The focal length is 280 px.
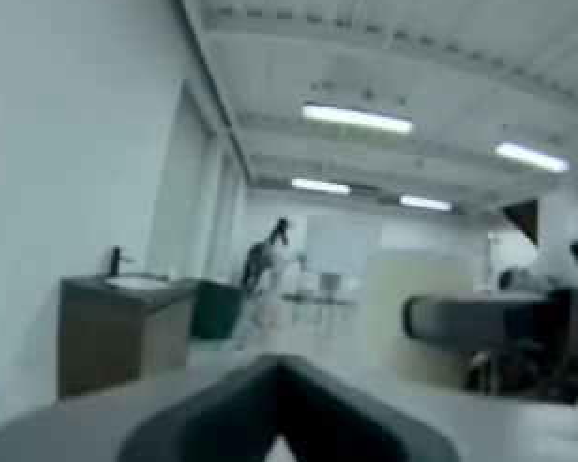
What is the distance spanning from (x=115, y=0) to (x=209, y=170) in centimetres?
243.0

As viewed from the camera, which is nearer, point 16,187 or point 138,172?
point 16,187

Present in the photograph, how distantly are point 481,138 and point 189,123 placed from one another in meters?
3.524

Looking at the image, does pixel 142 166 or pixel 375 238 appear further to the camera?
pixel 375 238

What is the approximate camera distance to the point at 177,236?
294.5 centimetres

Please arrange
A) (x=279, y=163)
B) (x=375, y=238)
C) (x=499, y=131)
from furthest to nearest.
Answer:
(x=279, y=163), (x=375, y=238), (x=499, y=131)

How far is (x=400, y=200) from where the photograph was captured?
197.88 inches

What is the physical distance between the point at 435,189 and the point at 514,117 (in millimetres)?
2322

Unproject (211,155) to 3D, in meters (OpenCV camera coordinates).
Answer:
(-0.984, -0.960, 3.462)

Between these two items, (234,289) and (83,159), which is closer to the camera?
(83,159)

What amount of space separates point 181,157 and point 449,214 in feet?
16.030

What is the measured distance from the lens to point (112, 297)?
111.7cm

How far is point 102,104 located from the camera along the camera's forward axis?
3.973ft

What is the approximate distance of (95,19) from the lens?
0.974 m

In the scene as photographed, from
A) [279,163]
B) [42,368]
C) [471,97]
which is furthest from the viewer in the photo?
[279,163]

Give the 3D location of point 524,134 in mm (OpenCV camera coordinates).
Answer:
(2863, -1123, 2780)

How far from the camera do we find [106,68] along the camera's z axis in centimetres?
116.4

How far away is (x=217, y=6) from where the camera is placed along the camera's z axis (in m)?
1.759

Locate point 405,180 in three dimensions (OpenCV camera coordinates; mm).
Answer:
(2061, -882, 4766)

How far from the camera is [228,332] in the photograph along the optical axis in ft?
9.066

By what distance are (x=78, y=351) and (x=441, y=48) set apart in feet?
10.145

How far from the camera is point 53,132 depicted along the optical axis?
0.940 m

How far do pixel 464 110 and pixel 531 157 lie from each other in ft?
3.586
